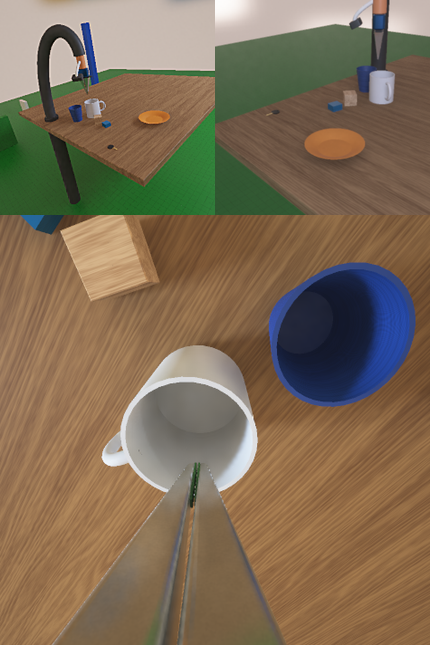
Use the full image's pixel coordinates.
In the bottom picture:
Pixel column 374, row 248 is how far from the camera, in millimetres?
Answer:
It's 212 mm away.
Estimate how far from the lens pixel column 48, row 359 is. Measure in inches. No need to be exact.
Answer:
Looks like 10 in.
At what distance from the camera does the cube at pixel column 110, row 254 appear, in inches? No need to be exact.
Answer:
The cube at pixel column 110, row 254 sits about 7 in away.
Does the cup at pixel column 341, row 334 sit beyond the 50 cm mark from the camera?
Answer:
no
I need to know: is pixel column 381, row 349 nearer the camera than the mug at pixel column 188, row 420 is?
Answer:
yes
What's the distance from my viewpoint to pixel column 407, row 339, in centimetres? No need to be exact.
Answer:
I'd say 16 cm.
